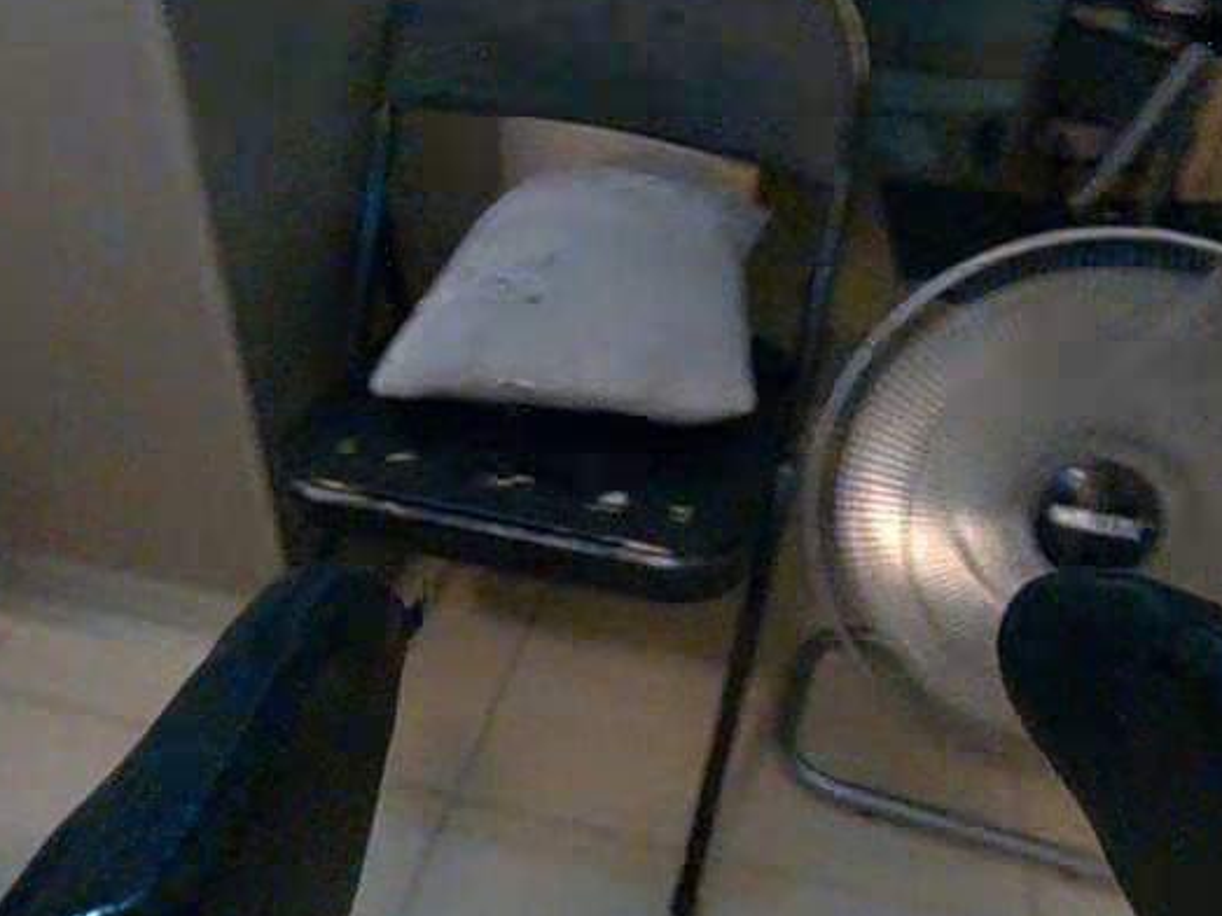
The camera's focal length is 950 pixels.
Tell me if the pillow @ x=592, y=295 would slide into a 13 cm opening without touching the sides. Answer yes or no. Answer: No
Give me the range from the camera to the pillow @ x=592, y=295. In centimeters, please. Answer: 71.5
